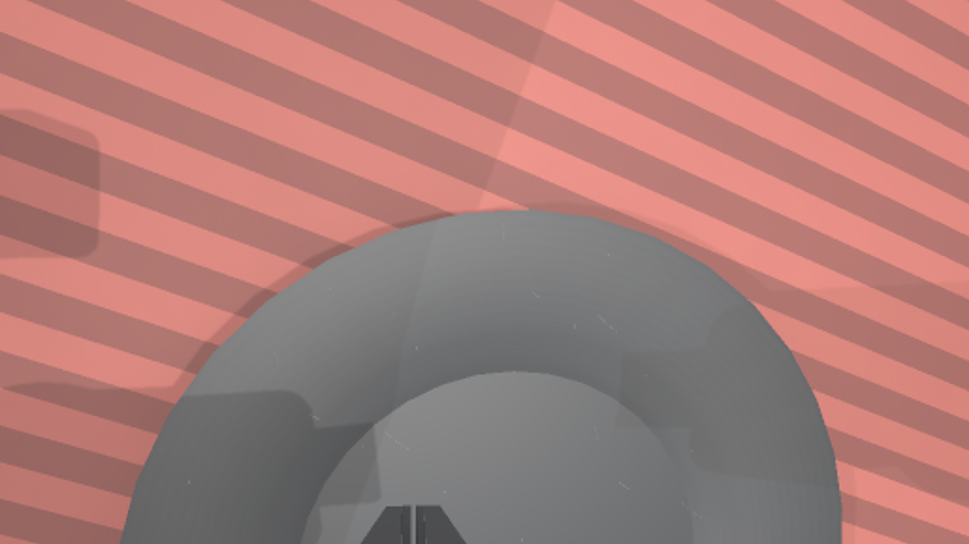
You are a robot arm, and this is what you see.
Where along the depth axis is the plate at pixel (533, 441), counting from the camera in meters? No need to be exact. Answer: 0.22
How much farther forward along the approach axis is the spot at pixel (858, 439) than the fingertips in meters? No need to be exact. Answer: 0.11
Distance from the jaw tips to the spot at pixel (873, 104) along the approach axis in meters? No need to be exact. Answer: 0.14
So if I just push forward from here, do I pass within 0.029 m of the plate? Answer yes or no. Answer: No.
up/down in my cam frame to face the spot at pixel (873, 104) Answer: up
Side offset from my fingertips to the spot at pixel (873, 104) in meters? No need to be exact. Answer: right by 0.17
